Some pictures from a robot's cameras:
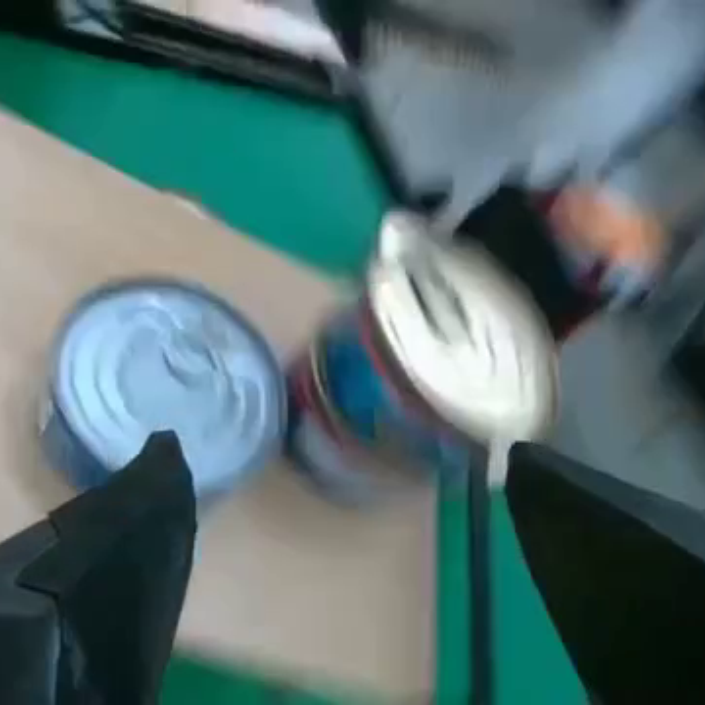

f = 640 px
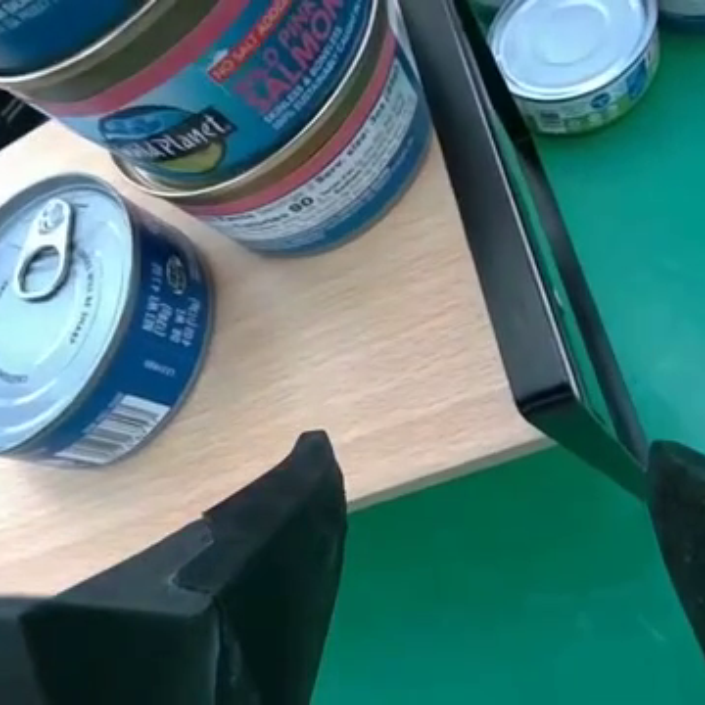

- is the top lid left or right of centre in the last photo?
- Left.
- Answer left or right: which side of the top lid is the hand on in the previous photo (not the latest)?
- Left.
